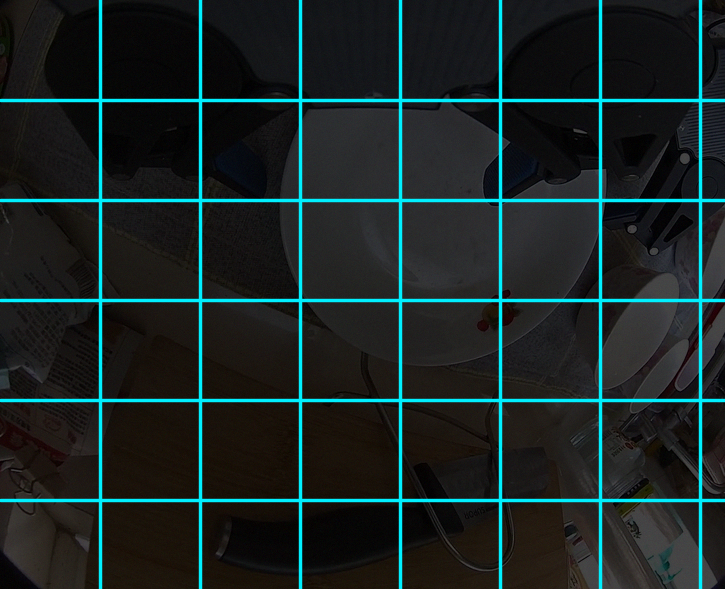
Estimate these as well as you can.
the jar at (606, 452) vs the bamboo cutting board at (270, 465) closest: the bamboo cutting board
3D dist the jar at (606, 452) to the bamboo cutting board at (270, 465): 42.6 centimetres
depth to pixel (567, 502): 25.9 centimetres
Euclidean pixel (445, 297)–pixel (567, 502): 28.9 centimetres
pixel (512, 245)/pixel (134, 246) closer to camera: pixel (134, 246)
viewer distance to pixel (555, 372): 26.5 centimetres
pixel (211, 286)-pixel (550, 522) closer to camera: pixel (211, 286)
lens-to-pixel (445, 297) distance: 19.7 centimetres
